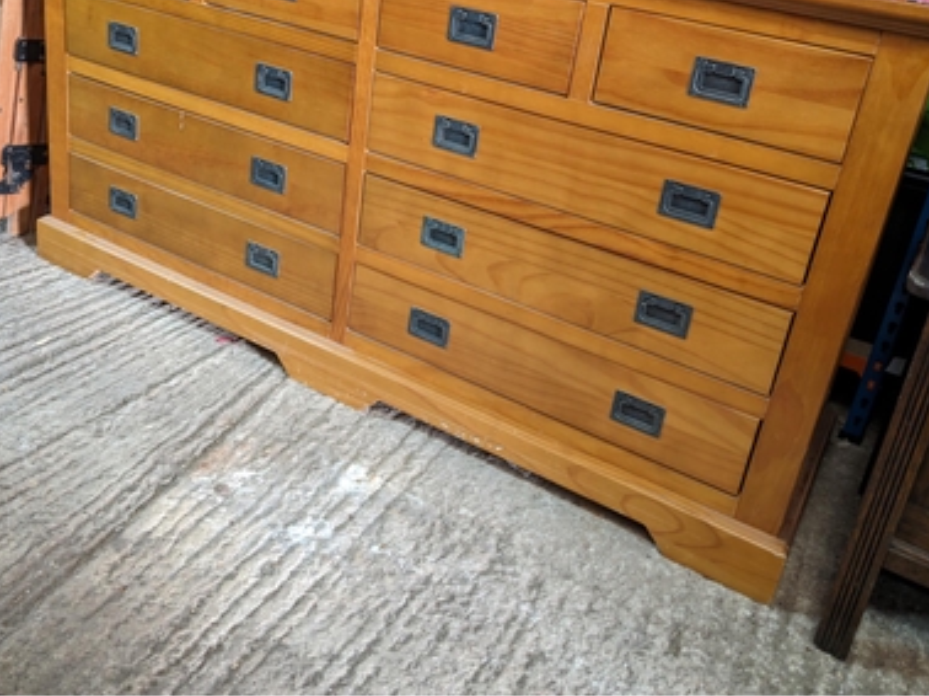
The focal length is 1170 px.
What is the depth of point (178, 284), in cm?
235.2
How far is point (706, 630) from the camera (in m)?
1.757
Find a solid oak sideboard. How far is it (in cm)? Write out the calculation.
Location: (487, 178)
Opposite edges: (45, 8), (849, 311)
Span in pixels = √((849 - 45)² + (311 - 8)²) = 859 px
Actual span ≈ 139.8 cm
Distance from the camera = focal length × actual span / span in pixels = 1170 × 139.8 / 859 = 190.4 cm
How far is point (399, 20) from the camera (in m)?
1.914
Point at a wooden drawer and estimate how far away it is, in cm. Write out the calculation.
Location: (600, 178)
Opposite edges: (374, 109), (812, 237)
Span in pixels = √((812 - 374)² + (237 - 109)²) = 456 px
Actual span ≈ 70.1 cm
Distance from the camera = focal length × actual span / span in pixels = 1170 × 70.1 / 456 = 179.9 cm
